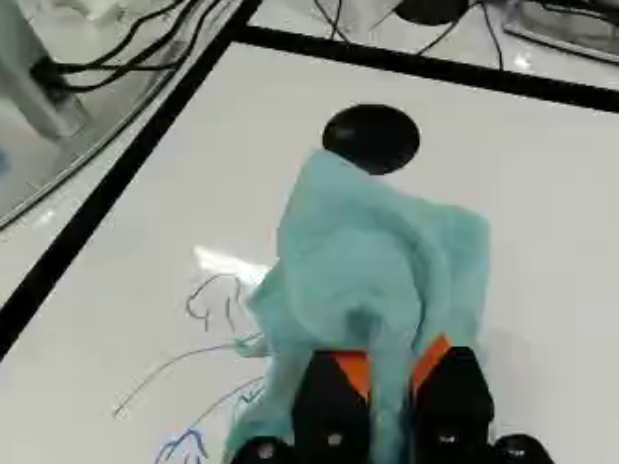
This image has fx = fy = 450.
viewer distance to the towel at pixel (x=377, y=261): 14.5 centimeters
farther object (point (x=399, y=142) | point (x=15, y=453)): point (x=399, y=142)
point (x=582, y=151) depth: 37.1 centimeters
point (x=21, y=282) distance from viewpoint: 44.0 centimeters
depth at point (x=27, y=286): 43.7 centimeters
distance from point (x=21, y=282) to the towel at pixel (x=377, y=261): 40.5 centimeters
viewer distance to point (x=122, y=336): 33.8 centimeters
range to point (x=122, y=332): 33.9 centimeters
